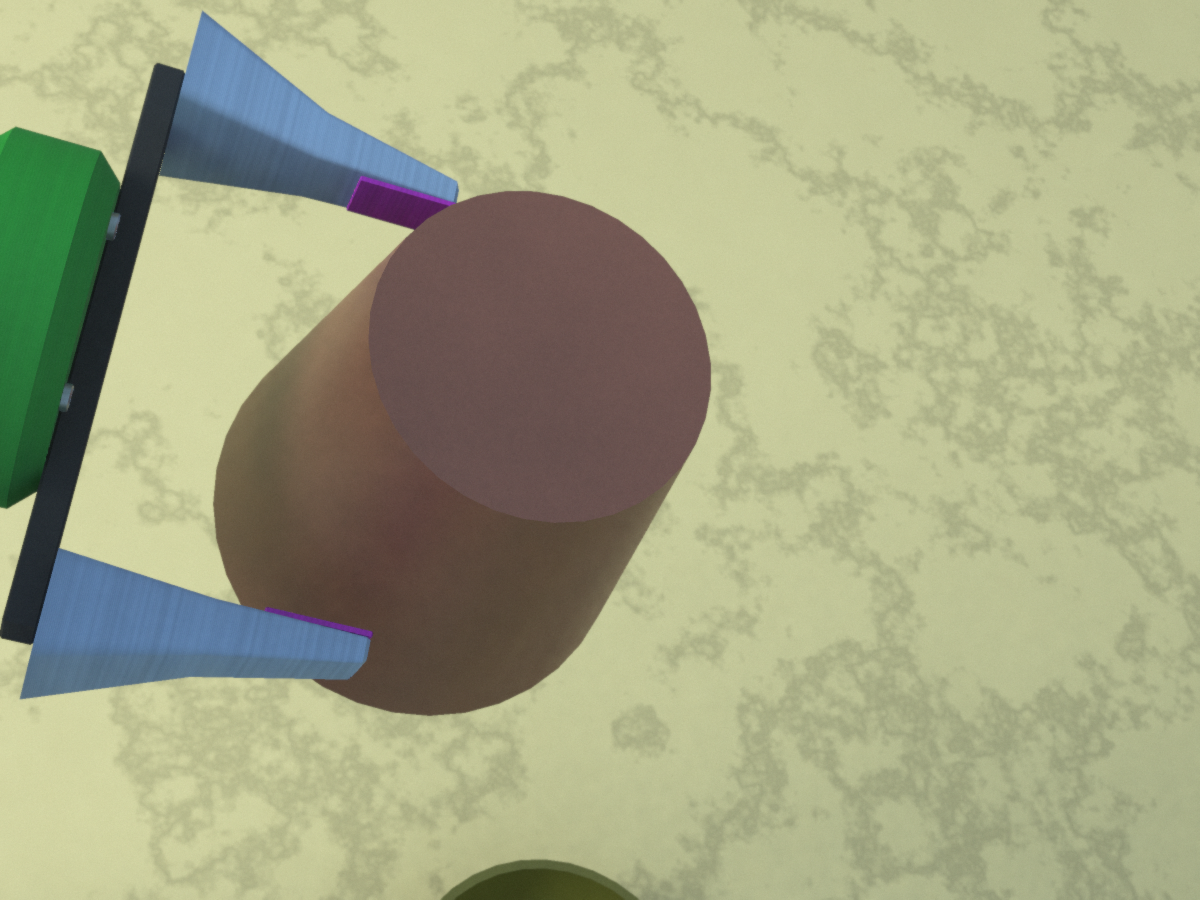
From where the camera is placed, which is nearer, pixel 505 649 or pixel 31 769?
pixel 505 649

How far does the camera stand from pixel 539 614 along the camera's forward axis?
1.196 feet

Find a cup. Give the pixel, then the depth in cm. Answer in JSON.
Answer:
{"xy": [468, 449], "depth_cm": 32.7}

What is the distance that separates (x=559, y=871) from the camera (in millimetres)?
630

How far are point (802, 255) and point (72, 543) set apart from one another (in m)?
0.33

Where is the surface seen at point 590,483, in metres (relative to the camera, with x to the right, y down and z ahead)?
(-0.002, 0.006, 0.332)

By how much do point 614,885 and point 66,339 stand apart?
35.4cm

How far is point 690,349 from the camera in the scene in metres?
0.35

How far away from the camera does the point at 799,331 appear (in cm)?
81.6

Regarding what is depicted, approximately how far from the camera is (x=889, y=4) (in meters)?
0.93

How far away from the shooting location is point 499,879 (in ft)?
2.05

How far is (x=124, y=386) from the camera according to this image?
0.71 meters

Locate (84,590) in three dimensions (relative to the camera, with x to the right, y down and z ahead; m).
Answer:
(-0.085, 0.023, 0.327)

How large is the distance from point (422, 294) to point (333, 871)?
35.7 cm

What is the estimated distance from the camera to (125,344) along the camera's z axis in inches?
28.40

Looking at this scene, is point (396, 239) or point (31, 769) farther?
point (396, 239)

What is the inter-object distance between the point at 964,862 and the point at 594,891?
0.510ft

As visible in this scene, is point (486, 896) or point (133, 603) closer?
point (133, 603)
